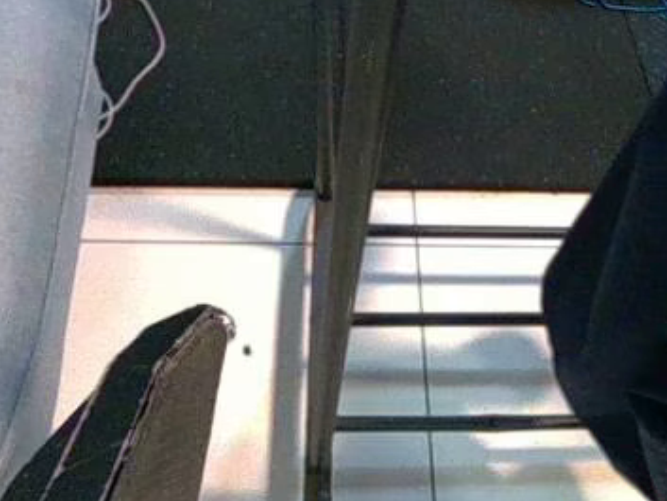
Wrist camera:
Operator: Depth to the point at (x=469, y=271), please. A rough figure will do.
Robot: 0.99 m
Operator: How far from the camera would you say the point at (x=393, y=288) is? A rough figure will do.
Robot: 0.97 m
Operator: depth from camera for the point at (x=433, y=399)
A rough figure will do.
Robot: 0.90 m
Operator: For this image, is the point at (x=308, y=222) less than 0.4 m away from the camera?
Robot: no
